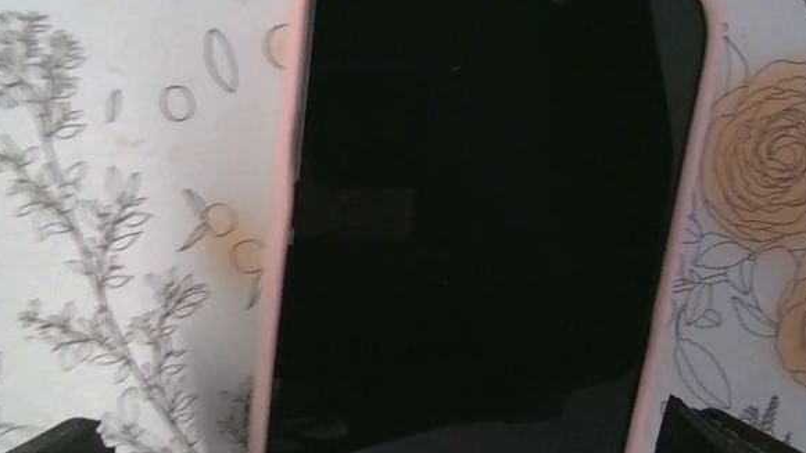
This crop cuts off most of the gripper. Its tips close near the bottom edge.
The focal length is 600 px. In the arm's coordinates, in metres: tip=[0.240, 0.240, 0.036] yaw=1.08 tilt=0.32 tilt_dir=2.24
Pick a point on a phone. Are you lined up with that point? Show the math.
Phone: at (473, 218)
Going straight down, the gripper lands at: (382, 386)
Gap right in the picture ~ 0.018 m
Gap up in the picture ~ 0.034 m
Picture right, in the arm's axes = (cos(yaw), sin(yaw)) = (cos(1.08), sin(1.08)) = (0.471, 0.882)
Picture up, in the arm's axes = (-sin(yaw), cos(yaw)) = (-0.882, 0.471)
Move = gap right * picture right + gap up * picture up = 0.018 * (0.471, 0.882) + 0.034 * (-0.882, 0.471) = (-0.022, 0.032) m
Target = tip + move = (0.240, 0.240) + (-0.022, 0.032) = (0.218, 0.272) m
Distance to move = sqrt((-0.022)**2 + 0.032**2) = 0.039 m
Lined up (within 0.02 m)? 0.039 >= 0.02, so no
